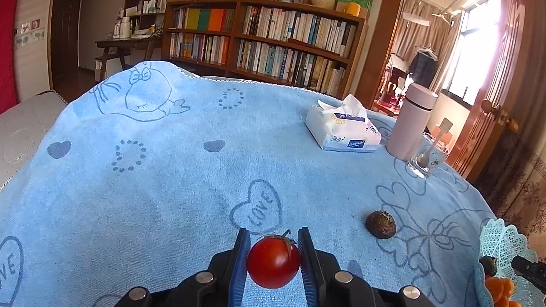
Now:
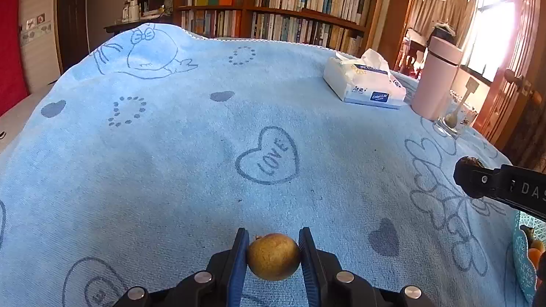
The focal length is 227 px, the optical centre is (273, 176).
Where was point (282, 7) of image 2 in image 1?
[269, 36]
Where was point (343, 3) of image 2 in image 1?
[328, 34]
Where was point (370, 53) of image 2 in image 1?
[350, 99]
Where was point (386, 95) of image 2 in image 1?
[362, 142]
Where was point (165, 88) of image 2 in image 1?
[161, 133]
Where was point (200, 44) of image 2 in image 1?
[191, 84]
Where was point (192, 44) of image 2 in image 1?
[184, 83]
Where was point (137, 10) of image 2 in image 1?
[128, 27]
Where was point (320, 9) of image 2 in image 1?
[306, 39]
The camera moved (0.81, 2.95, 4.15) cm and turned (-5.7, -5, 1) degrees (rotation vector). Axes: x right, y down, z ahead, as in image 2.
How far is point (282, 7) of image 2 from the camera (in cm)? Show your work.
In image 1: (269, 36)
Lens distortion: too large to triangulate
Estimated depth ≈ 112.4 cm
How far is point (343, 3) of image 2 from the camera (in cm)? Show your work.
In image 1: (328, 34)
Lens distortion: too large to triangulate
Estimated depth ≈ 94.2 cm
